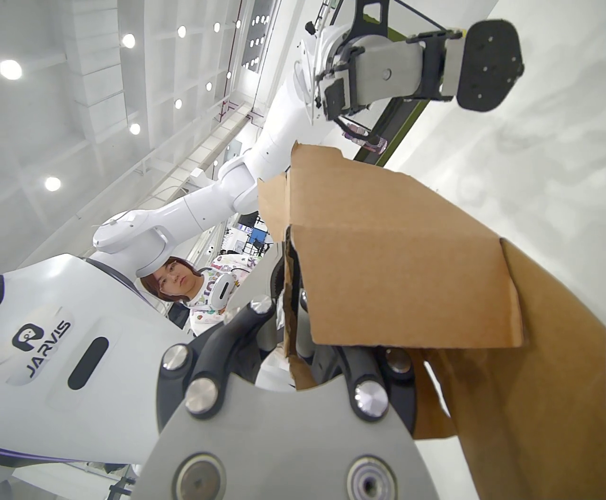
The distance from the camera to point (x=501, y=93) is 144mm.
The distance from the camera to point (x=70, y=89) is 2967mm.
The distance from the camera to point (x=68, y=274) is 319mm.
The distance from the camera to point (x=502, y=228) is 224mm.
